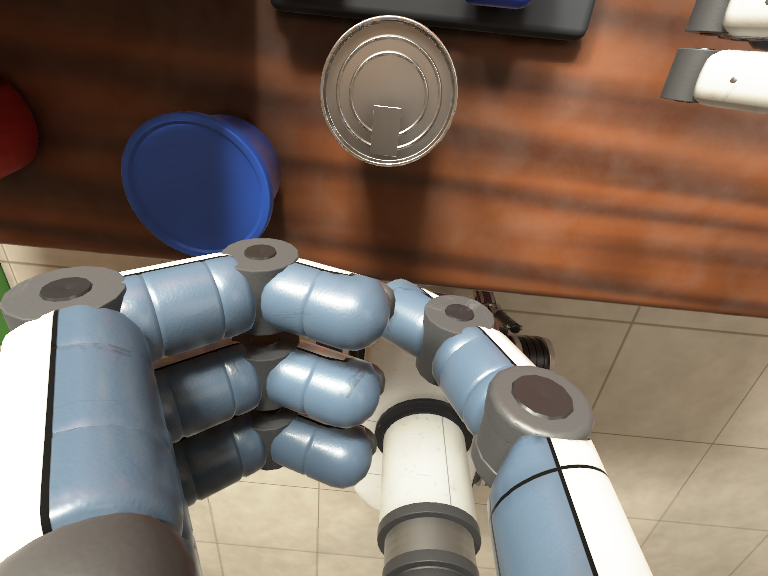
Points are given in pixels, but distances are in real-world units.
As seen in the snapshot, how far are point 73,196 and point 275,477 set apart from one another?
1.711 m

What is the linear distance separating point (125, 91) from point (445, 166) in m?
0.260

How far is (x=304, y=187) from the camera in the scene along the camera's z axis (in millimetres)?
364

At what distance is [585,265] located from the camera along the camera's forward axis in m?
0.389

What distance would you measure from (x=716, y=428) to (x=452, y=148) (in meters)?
1.817

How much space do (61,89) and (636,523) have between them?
7.833 ft

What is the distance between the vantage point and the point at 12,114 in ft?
1.058

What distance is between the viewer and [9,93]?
326mm

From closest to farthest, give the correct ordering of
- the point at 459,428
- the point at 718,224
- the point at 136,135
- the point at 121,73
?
the point at 136,135, the point at 121,73, the point at 718,224, the point at 459,428

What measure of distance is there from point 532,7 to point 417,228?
17.9 centimetres

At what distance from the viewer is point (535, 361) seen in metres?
0.827

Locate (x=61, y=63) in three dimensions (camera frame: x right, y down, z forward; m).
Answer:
(-0.247, -0.172, 0.323)

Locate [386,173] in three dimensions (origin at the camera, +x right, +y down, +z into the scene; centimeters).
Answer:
(0.2, -9.6, 35.5)

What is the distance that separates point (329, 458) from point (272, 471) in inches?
75.09

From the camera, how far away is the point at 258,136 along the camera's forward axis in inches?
12.81

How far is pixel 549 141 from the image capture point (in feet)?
1.104

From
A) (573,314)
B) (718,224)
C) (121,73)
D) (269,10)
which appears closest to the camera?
(269,10)

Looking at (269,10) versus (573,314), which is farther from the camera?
(573,314)

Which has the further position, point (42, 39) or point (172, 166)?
point (42, 39)

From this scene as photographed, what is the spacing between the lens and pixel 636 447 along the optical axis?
163.7 cm

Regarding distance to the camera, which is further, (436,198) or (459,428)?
(459,428)

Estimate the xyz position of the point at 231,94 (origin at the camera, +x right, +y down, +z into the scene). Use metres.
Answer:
(-0.119, -0.151, 0.329)

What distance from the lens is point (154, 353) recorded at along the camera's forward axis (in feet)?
0.251
